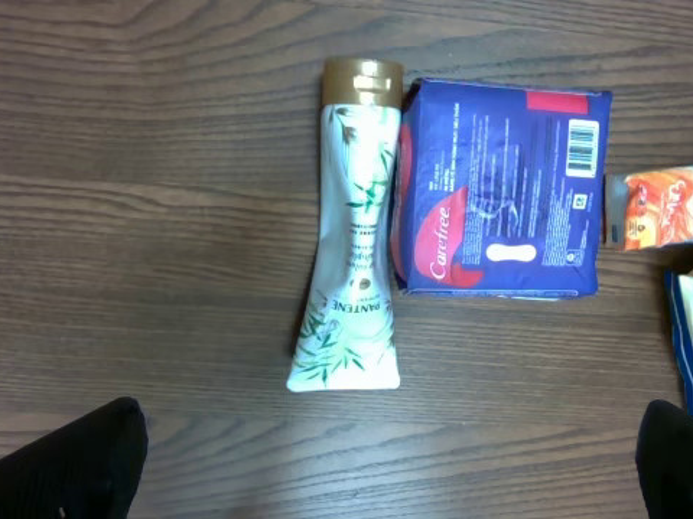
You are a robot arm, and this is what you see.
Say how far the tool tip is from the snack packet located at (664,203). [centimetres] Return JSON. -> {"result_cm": 29.0}
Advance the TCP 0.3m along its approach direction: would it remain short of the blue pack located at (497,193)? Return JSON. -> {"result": false}
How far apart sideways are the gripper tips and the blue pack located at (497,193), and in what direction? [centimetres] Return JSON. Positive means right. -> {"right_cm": 6.4}
